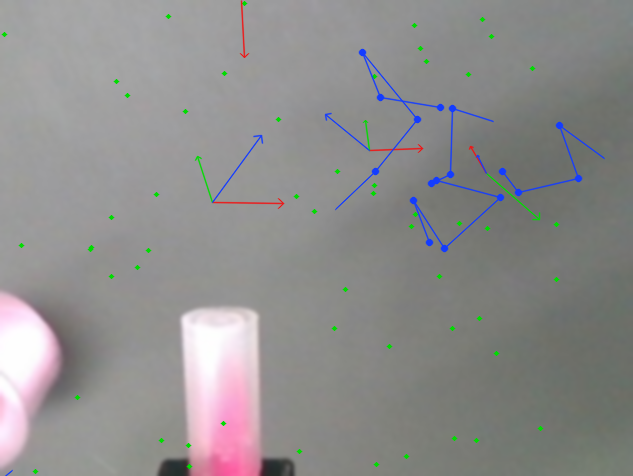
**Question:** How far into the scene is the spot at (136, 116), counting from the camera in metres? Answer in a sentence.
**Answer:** The spot at (136, 116) has a depth from the camera of 0.496 metres.

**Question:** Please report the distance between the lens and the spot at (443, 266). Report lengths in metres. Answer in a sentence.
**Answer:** In camera coordinates, the spot at (443, 266) has a depth of 0.544 metres.

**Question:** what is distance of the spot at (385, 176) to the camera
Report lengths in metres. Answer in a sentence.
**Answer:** The spot at (385, 176) has a depth from the camera of 0.520 metres.

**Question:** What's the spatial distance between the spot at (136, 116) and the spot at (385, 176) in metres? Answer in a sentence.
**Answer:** The direct distance between the spot at (136, 116) and the spot at (385, 176) works out to 0.182 metres.

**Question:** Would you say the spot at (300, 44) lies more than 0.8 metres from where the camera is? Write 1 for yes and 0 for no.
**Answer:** 0

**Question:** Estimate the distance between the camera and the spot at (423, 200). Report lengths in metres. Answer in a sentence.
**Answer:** The spot at (423, 200) has a depth from the camera of 0.527 metres.

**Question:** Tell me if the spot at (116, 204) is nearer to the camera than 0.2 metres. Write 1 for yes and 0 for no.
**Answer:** 0

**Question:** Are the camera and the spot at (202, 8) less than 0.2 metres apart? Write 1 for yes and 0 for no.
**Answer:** 0

